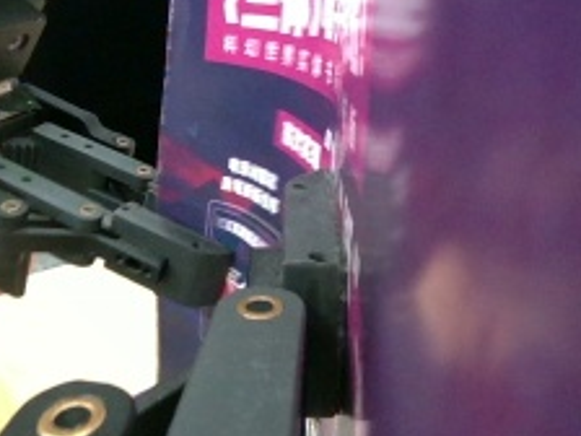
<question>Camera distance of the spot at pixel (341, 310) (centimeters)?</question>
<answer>9.6 centimeters</answer>
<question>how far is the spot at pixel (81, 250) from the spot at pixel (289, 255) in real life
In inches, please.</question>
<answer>4.2 inches</answer>
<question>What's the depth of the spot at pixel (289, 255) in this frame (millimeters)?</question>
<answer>97 millimeters</answer>
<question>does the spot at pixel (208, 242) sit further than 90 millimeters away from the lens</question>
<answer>yes</answer>
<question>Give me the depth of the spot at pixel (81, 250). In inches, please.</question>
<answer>7.1 inches</answer>
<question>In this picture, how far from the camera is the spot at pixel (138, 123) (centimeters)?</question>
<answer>129.7 centimeters</answer>
